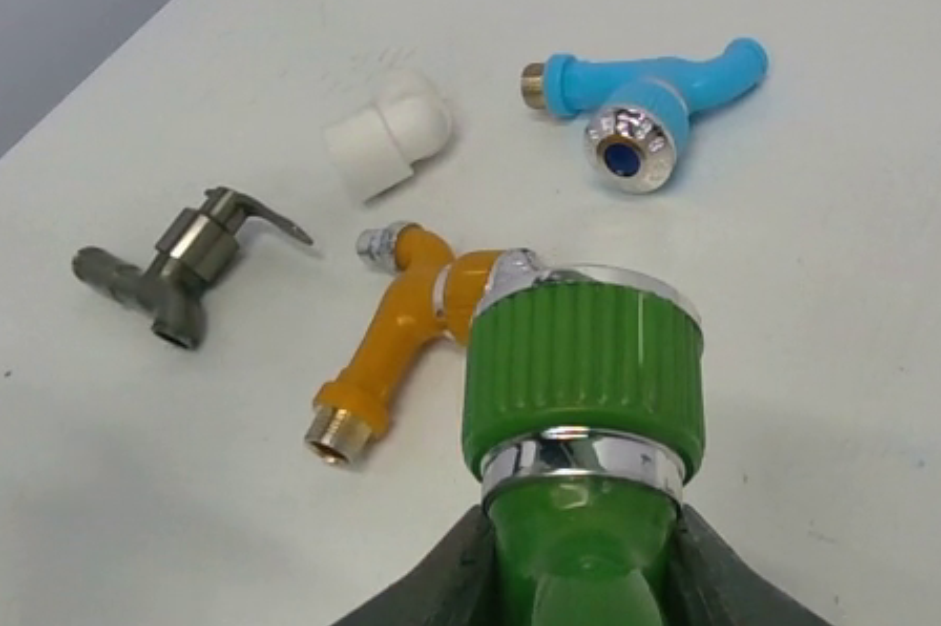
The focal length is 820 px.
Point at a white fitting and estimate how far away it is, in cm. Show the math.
Position in the image: (377, 143)
Endpoints: (341, 173), (436, 90)
Size in the image = sqrt((436 - 341)^2 + (173 - 90)^2) = 126 px
Physical size: about 5.9 cm
Distance = focal length * physical size / size in the image = 820 * 5.9 / 126 = 38.4 cm
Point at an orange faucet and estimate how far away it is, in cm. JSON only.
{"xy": [429, 301], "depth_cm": 30.3}
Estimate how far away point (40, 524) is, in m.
0.335
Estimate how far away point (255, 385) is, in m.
0.343
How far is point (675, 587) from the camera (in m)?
0.106
